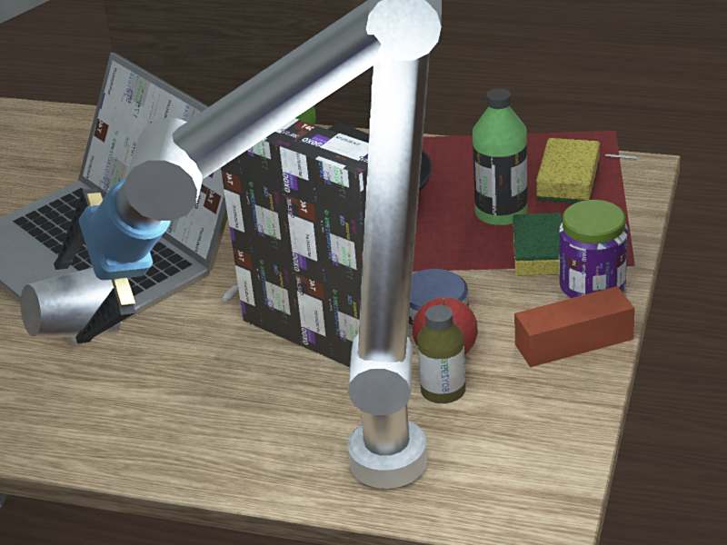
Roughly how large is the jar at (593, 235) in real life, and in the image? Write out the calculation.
True size ≈ 11.1 cm
Edge pixels: (593, 200), (593, 292)
Size in pixels = 292 - 200 = 92 px
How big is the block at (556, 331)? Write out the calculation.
True size ≈ 14.1 cm
Edge pixels: (515, 342), (633, 311)
Size in pixels = sqrt((633 - 515)^2 + (342 - 311)^2) = 122 px
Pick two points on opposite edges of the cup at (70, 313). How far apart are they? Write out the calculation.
True size ≈ 6.2 cm
Edge pixels: (60, 276), (76, 335)
Size in pixels = sqrt((76 - 60)^2 + (335 - 276)^2) = 61 px
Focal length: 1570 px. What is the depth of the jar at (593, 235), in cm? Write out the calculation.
Distance = focal length * true size / size in pixels = 1570 * 11.1 / 92 = 189.4 cm
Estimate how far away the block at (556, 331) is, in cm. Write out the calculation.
Distance = focal length * true size / size in pixels = 1570 * 14.1 / 122 = 181.5 cm
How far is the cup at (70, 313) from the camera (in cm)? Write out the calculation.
Distance = focal length * true size / size in pixels = 1570 * 6.2 / 61 = 159.6 cm
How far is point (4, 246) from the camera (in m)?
2.083
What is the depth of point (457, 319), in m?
1.805
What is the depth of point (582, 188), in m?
2.072
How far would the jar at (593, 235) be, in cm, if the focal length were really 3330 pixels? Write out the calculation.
Distance = focal length * true size / size in pixels = 3330 * 11.1 / 92 = 401.8 cm
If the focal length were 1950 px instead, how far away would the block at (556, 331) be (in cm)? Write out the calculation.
Distance = focal length * true size / size in pixels = 1950 * 14.1 / 122 = 225.4 cm
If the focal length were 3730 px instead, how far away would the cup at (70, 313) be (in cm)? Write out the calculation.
Distance = focal length * true size / size in pixels = 3730 * 6.2 / 61 = 379.1 cm
